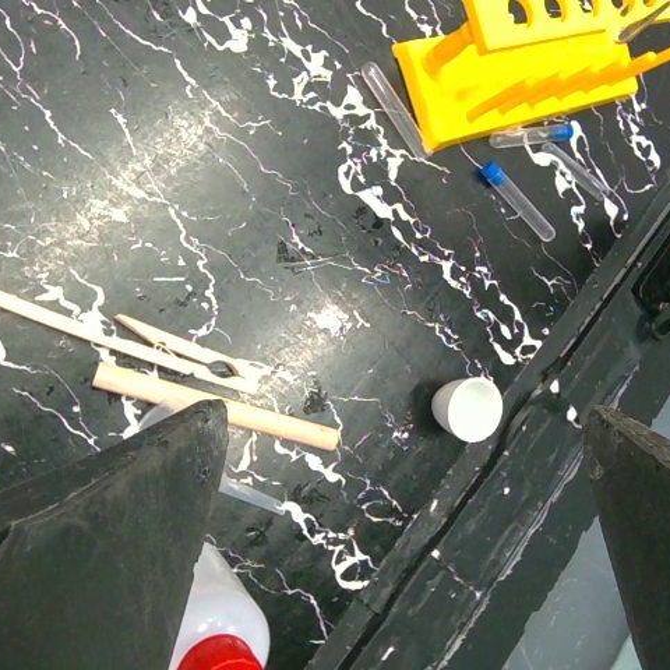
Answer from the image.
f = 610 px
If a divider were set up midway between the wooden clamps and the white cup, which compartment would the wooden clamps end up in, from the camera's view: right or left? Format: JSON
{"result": "left"}

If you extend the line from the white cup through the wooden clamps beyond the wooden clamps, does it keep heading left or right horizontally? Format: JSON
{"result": "left"}

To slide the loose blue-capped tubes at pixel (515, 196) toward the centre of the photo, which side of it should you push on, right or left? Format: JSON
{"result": "right"}

